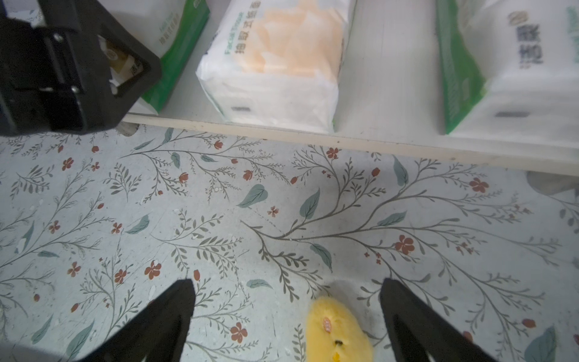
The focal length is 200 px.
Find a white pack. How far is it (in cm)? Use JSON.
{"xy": [268, 71], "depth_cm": 11.4}
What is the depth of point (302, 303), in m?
0.18
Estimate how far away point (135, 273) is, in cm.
20.8
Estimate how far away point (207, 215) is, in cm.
22.0
